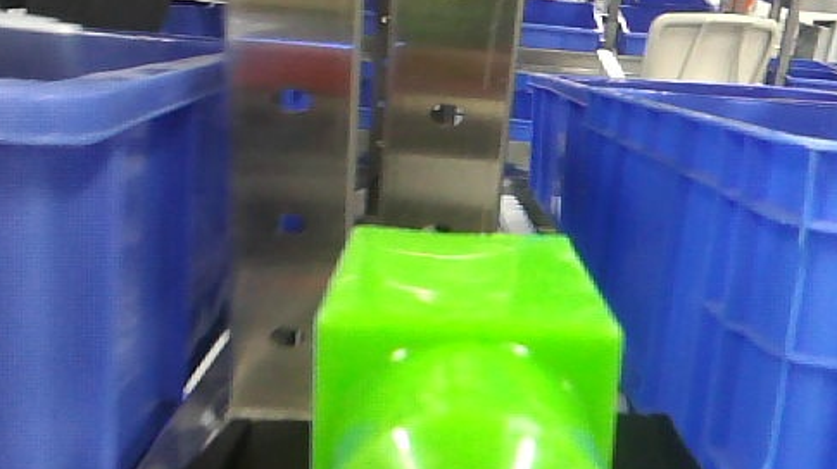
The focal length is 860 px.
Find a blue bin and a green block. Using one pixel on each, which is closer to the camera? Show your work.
Blue bin: at (799, 304), depth ~ 29.5 cm
Green block: at (463, 375), depth ~ 8.6 cm
Compare the depths: 8.6 < 29.5
Closer: green block
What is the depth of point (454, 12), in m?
0.298
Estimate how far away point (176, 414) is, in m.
0.356
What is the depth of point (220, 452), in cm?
9.9
